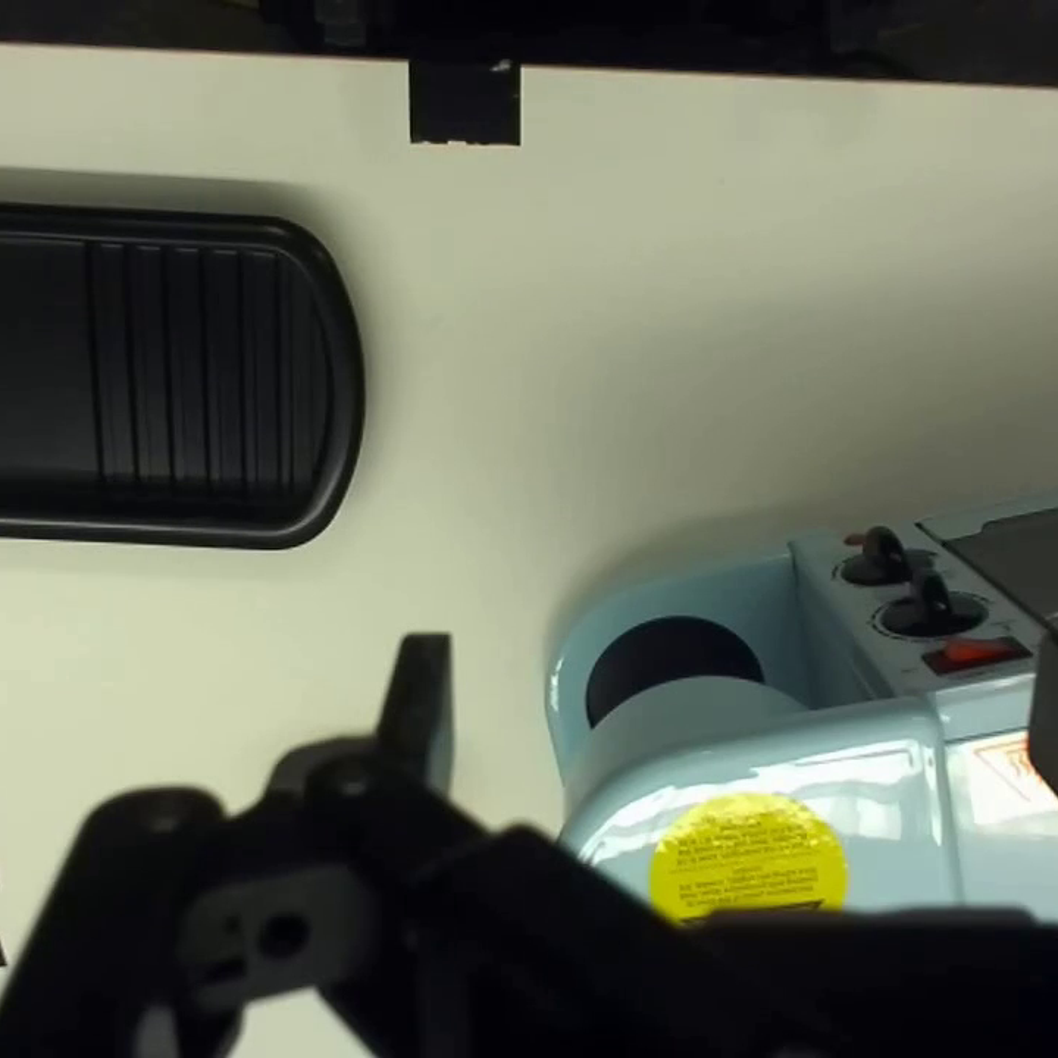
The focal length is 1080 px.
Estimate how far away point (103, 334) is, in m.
0.51
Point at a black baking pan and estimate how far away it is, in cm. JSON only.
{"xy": [77, 373], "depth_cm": 52.0}
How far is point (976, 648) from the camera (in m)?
0.36
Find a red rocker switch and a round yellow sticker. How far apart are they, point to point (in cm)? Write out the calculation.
Red rocker switch: pixel (974, 654), depth ~ 35.8 cm
Round yellow sticker: pixel (750, 853), depth ~ 35.5 cm
Difference across the image ~ 9.9 cm
Depth difference = 35.8 - 35.5 = 0.3 cm
Total distance = sqrt(difference across the image**2 + depth difference**2) = sqrt(9.9**2 + 0.3**2) = 9.9 cm
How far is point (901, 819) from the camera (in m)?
0.35
